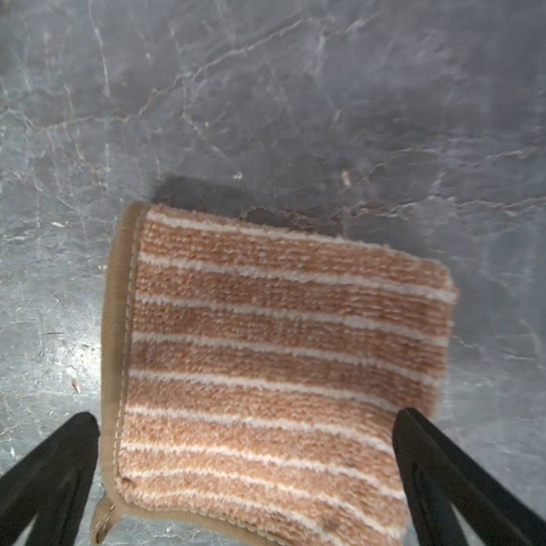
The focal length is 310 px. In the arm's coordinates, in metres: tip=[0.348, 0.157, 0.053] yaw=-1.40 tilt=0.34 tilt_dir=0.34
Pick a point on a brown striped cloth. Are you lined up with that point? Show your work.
Brown striped cloth: pixel (280, 338)
Where the gripper would land: (248, 416)
Gap right in the image ≈ 0.010 m
Gap up in the image ≈ 0.026 m
Image right, in the arm's axes = (cos(yaw), sin(yaw)) = (cos(-1.40), sin(-1.40)) = (0.170, -0.985)
Image up, in the arm's axes = (-sin(yaw), cos(yaw)) = (0.985, 0.170)
Move = gap right * image right + gap up * image up = 0.010 * (0.170, -0.985) + 0.026 * (0.985, 0.170) = (0.027, -0.005) m
Goal = tip + move = (0.348, 0.157) + (0.027, -0.005) = (0.375, 0.152) m
Length of the move = sqrt(0.027^2 + (-0.005)^2) = 0.027 m
Lined up (within 0.02 m)? 0.027 >= 0.02, so no
